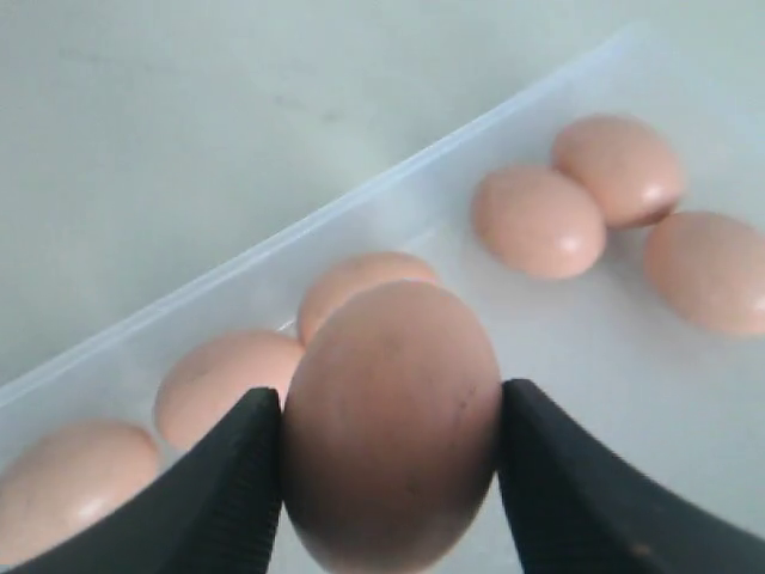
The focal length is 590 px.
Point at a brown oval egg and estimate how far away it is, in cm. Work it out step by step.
Location: (391, 409)
Edge pixels: (283, 424), (496, 430)
Size in the image = sqrt((496 - 283)**2 + (430 - 424)**2) = 213 px
Physical size ~ 3.7 cm
Distance = focal length * physical size / size in the image = 590 * 3.7 / 213 = 10.2 cm
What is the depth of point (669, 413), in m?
0.243
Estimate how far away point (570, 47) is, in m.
0.324
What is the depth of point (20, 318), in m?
0.261
